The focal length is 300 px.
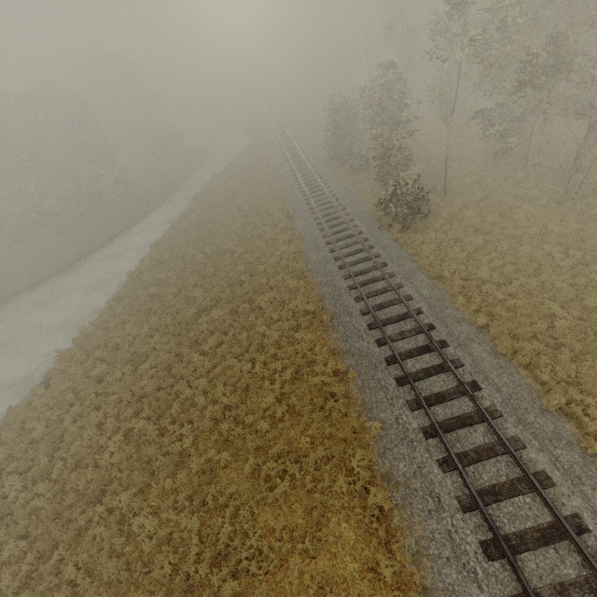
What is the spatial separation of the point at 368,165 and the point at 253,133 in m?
29.9

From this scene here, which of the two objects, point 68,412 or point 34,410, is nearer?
point 68,412

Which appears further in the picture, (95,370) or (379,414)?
(95,370)

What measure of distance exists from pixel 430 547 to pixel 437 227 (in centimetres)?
1553

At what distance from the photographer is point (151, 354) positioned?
16484 millimetres

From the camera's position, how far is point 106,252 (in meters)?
31.5

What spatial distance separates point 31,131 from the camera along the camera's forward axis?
34031 millimetres

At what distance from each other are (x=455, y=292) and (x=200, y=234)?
859 inches

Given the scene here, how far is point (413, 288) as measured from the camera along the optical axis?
47.6ft

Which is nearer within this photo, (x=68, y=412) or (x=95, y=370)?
(x=68, y=412)

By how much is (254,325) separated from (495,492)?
12.2m

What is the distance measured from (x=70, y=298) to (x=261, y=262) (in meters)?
18.2

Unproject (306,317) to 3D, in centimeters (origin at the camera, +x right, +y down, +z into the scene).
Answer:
(41, 99, 1549)

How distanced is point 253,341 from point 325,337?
3.83 metres

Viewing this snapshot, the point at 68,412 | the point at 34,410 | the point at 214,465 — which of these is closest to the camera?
the point at 214,465

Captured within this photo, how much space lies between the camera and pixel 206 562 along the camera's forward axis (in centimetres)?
891

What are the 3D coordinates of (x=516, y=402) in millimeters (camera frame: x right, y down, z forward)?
(7052, 3367, 9664)

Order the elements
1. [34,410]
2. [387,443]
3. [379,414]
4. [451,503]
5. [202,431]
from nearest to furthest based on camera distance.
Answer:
[451,503]
[387,443]
[379,414]
[202,431]
[34,410]

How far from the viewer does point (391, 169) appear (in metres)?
21.3

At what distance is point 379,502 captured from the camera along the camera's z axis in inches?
346

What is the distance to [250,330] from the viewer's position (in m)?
16.4
